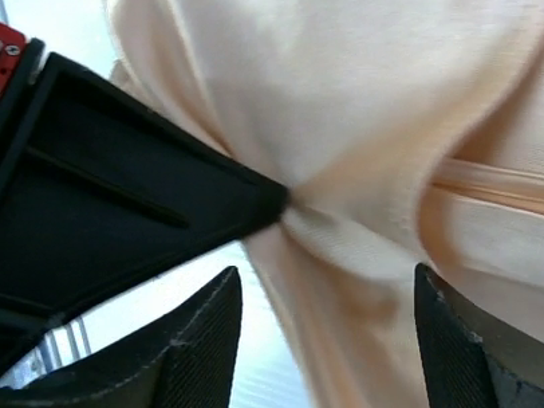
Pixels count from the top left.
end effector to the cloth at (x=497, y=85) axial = 0.025 m
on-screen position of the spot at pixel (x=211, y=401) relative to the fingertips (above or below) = below
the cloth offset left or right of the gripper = 0.043 m to the right
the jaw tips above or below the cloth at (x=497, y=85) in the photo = below
